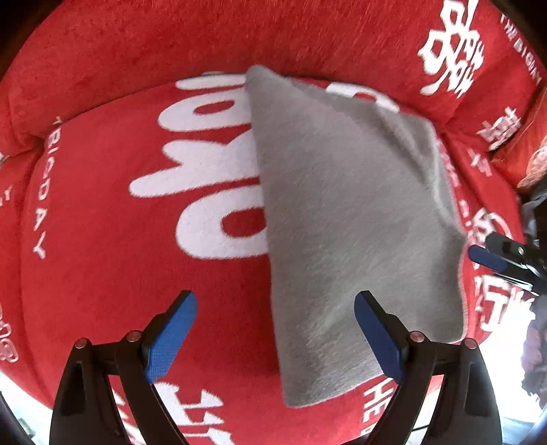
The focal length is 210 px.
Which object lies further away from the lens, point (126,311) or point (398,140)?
point (398,140)

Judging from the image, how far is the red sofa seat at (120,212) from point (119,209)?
0.003 m

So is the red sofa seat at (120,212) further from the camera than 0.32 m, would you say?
no

